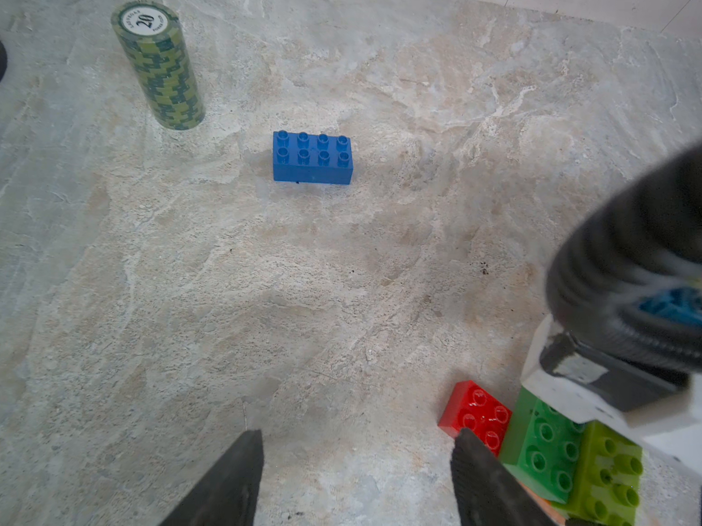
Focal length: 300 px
To slide the green brick at (540, 441) toward the blue brick at (311, 159), which way should I push it, right or left, from the camera's view?

Left

If you cut the picture in two and binned the half with the green brick at (540, 441), which half, right or left, did you bin?

Right

